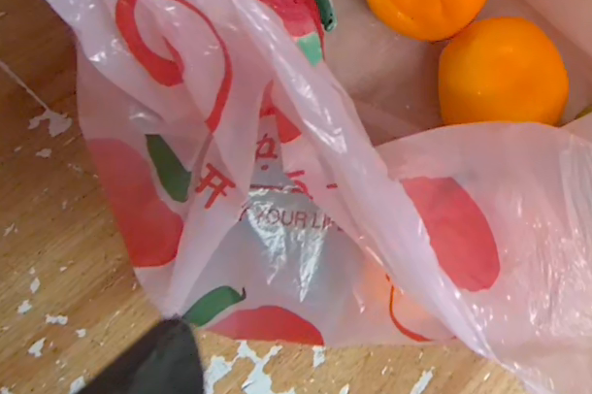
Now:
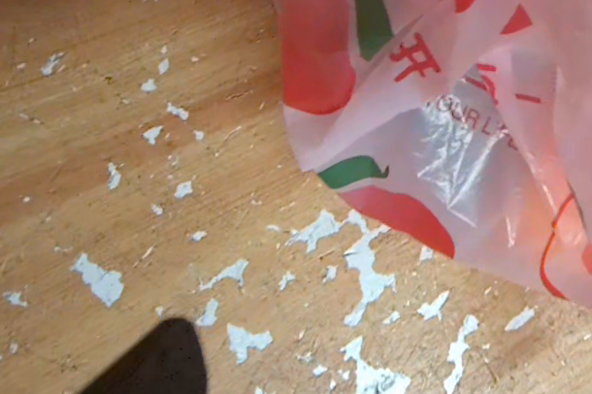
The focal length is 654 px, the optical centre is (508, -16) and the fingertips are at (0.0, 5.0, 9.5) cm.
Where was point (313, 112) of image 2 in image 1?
[159, 263]
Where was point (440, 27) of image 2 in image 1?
[218, 153]
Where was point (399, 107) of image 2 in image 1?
[221, 229]
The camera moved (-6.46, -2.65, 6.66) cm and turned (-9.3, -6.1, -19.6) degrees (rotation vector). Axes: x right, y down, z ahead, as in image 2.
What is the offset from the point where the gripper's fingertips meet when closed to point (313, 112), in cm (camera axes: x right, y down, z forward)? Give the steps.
Same point in image 1: (159, 263)
Lens distortion: small
With the camera's turn undone = (159, 263) rotated by (9.3, 6.1, 19.6) degrees = (206, 28)
Disparity in x = 206 - 313 = -107 px
Pixels from centre = 206 - 508 = -302 px
Depth = (focal length * move right - pixels from centre * move ahead) / disparity = (654 * (-6.46) - (-302) * 6.66) / (-107) = (-4224.84 - (-2011.32)) / (-107) = -2213.52 / (-107) = 20.7 cm
Right of the camera: about -6.2 cm
Down from the camera: about 3.8 cm
From the fingertips = (right, down, depth) - fingertips = (-6.2, 3.8, 20.7) - (0.0, 5.0, 9.5) = (-6.2, -1.2, 11.2) cm
Between the fingers? no
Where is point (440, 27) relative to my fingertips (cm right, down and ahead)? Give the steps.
Same point in image 1: (218, 153)
Lens distortion: small
With the camera's turn undone = (218, 153) rotated by (9.3, 6.1, 19.6) degrees = (281, -48)
Disparity in x = 281 - 440 = -159 px
Pixels from centre = 281 - 508 = -227 px
Depth = (focal length * move right - pixels from centre * move ahead) / disparity = (654 * (-6.46) - (-227) * 6.66) / (-159) = (-4224.84 - (-1511.82)) / (-159) = -2713.02 / (-159) = 17.1 cm
Right of the camera = (x - centre x) * depth / focal length = (440 - 508) * 17.1 / 654 = -1.8 cm
Down from the camera = (y - centre y) * depth / focal length = (27 - (-16)) * 17.1 / 654 = 1.1 cm
From the fingertips = (right, down, depth) - fingertips = (-1.8, 1.1, 17.1) - (0.0, 5.0, 9.5) = (-1.8, -3.9, 7.6) cm
Between the fingers? no
